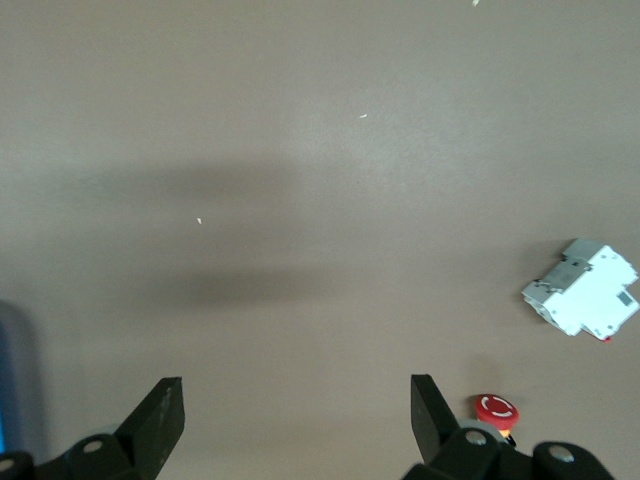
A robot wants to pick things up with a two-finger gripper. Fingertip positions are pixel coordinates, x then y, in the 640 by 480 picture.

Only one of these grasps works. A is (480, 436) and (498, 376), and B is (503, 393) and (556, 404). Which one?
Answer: A

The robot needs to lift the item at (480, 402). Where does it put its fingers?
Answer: [[484, 426], [493, 387]]

